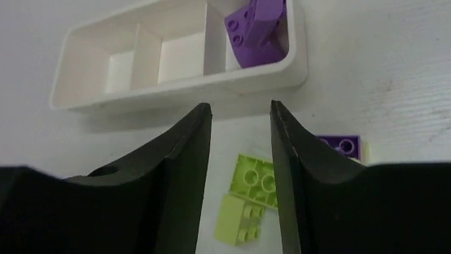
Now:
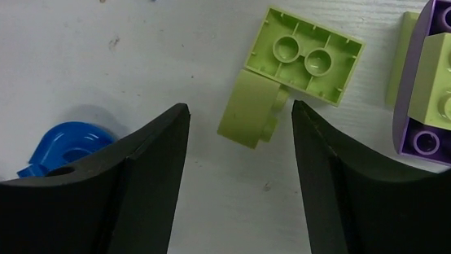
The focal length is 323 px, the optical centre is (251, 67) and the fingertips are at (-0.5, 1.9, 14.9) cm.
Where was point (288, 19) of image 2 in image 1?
[250, 159]
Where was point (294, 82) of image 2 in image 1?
[258, 198]
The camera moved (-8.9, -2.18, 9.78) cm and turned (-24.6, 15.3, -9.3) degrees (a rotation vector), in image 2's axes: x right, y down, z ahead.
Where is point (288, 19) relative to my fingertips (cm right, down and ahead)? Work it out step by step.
Match in image 1: (250, 159)
Lens distortion: small
Corrected for the turn = (250, 159) rotated by (24.6, -15.3, 9.3) degrees = (158, 9)
Shift in x = 158 - 288 = -130 px
Pixels from centre = 158 - 251 = -93 px
Depth = (focal length * move right - pixels from centre * move ahead) / shift = (323 * (-8.9) - (-93) * 9.78) / (-130) = (-2874.7 - (-909.54)) / (-130) = -1965.16 / (-130) = 15.1 cm
Right of the camera = (x - centre x) * depth / focal length = (288 - 251) * 15.1 / 323 = 1.7 cm
Down from the camera = (y - centre y) * depth / focal length = (19 - 67) * 15.1 / 323 = -2.2 cm
From the fingertips = (right, down, depth) - fingertips = (1.7, -2.2, 15.1) - (-0.5, 1.9, 14.9) = (2.2, -4.1, 0.2) cm
If I closed now, would that point be between the fingertips? no
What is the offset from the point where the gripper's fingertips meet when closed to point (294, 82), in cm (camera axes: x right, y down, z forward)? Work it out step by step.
Match in image 1: (258, 198)
Lens distortion: small
Corrected for the turn = (258, 198) rotated by (24.6, -15.3, 9.3) degrees = (162, 47)
Shift in x = 162 - 294 = -132 px
Pixels from centre = 162 - 251 = -89 px
Depth = (focal length * move right - pixels from centre * move ahead) / shift = (323 * (-8.9) - (-89) * 9.78) / (-132) = (-2874.7 - (-870.42)) / (-132) = -2004.28 / (-132) = 15.2 cm
Right of the camera = (x - centre x) * depth / focal length = (294 - 251) * 15.2 / 323 = 2.0 cm
Down from the camera = (y - centre y) * depth / focal length = (82 - 67) * 15.2 / 323 = 0.7 cm
From the fingertips = (right, down, depth) - fingertips = (2.0, 0.7, 15.2) - (-0.5, 1.9, 14.9) = (2.5, -1.2, 0.3) cm
If I closed now, would that point be between the fingertips? maybe
